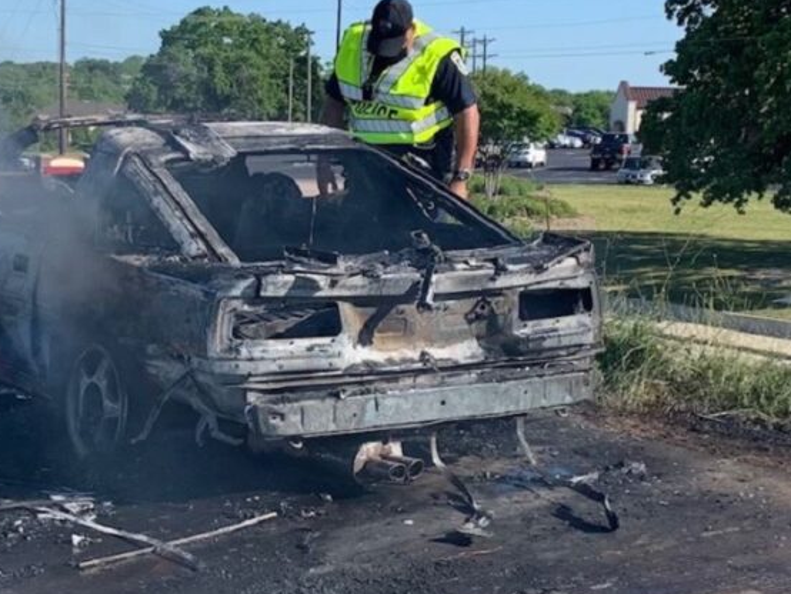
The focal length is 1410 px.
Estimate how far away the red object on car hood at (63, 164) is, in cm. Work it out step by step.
Opposite edges: (42, 165), (85, 165)
Actual size ≈ 25.2 cm
Size in pixels = 85 - 42 = 43 px
Depth = focal length * actual size / size in pixels = 1410 * 25.2 / 43 = 826.3 cm
